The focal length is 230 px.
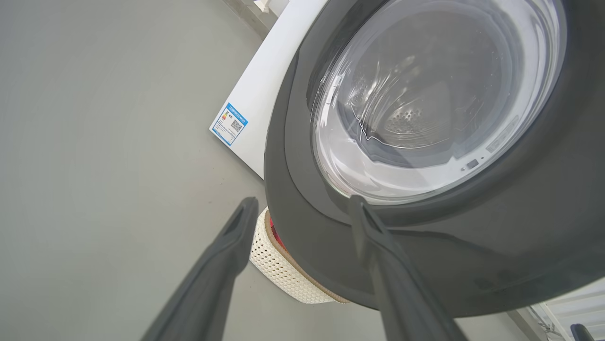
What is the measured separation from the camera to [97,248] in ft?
1.270

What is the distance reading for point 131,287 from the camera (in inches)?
15.51

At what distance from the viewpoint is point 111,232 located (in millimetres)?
414
